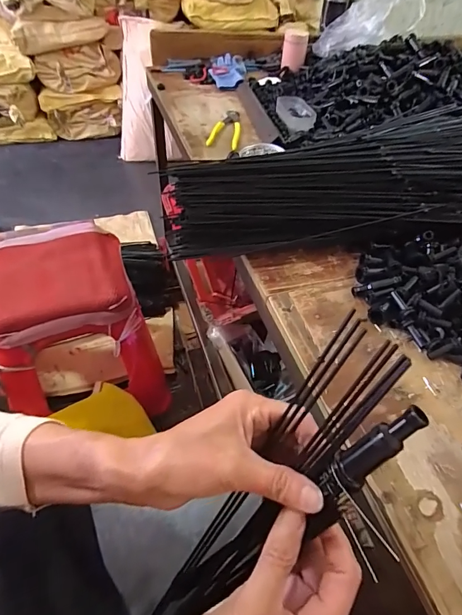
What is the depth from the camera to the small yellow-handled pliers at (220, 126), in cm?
86.4
